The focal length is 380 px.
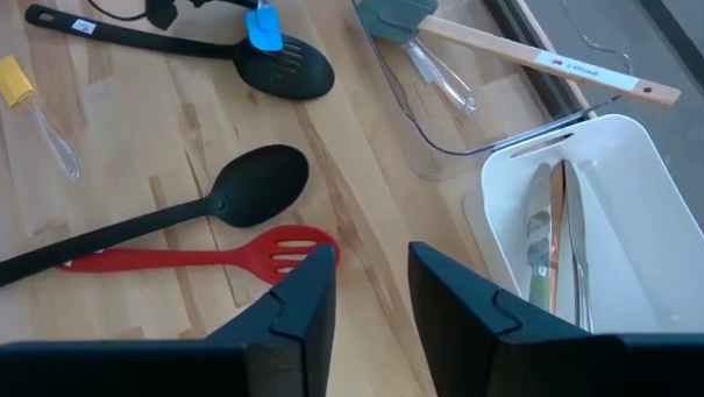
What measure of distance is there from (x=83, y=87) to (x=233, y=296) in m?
0.282

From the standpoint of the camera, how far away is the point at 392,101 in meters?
0.394

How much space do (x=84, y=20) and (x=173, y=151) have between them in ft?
0.632

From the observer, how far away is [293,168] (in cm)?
34.3

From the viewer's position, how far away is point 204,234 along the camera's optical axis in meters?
0.361

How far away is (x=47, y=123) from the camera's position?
389 mm

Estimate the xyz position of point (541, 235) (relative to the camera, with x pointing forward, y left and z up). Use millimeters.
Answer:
(325, -161, -32)

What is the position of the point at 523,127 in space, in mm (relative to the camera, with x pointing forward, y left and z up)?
(385, -173, 72)

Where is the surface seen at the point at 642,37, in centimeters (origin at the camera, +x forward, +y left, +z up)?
(139.3, -106.4, 58.7)

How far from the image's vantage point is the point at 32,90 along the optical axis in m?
0.395

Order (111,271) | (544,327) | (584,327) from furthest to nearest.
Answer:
(111,271)
(584,327)
(544,327)

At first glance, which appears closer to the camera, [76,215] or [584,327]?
[584,327]

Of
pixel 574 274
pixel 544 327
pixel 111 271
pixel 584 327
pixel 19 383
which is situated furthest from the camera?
pixel 111 271

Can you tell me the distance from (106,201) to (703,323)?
0.527 m

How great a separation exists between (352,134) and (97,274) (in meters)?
0.281

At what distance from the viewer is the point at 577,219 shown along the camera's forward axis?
13.35 inches

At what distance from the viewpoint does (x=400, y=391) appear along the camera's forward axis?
1.078 ft

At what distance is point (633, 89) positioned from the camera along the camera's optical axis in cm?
27.0

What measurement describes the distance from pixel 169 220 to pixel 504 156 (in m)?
0.301

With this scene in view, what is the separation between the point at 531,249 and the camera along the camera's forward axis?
321 millimetres

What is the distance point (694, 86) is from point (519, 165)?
1.478 meters

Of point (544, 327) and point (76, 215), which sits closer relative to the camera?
point (544, 327)

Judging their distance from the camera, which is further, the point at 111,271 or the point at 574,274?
the point at 111,271
